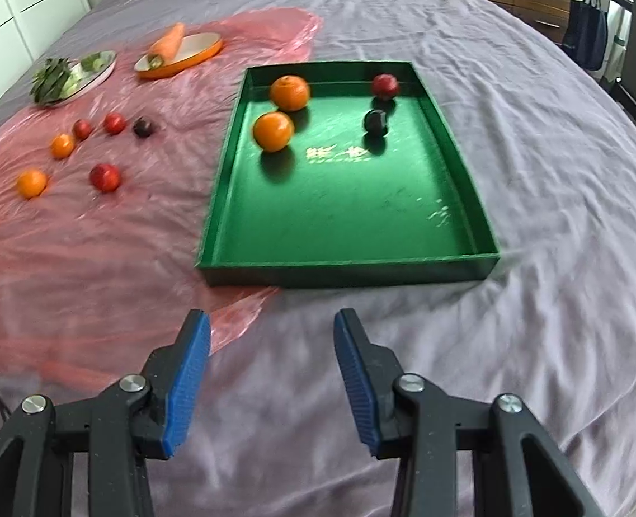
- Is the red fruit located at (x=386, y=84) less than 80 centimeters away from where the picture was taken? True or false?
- True.
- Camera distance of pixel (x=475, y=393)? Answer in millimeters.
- 195 millimeters.
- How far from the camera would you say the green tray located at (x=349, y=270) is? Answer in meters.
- 0.24 meters.
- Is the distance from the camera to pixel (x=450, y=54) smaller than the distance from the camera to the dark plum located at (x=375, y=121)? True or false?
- False.
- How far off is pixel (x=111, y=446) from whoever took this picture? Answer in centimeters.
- 5 centimeters.
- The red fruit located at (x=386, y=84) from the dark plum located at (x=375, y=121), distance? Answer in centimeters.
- 7 centimeters.
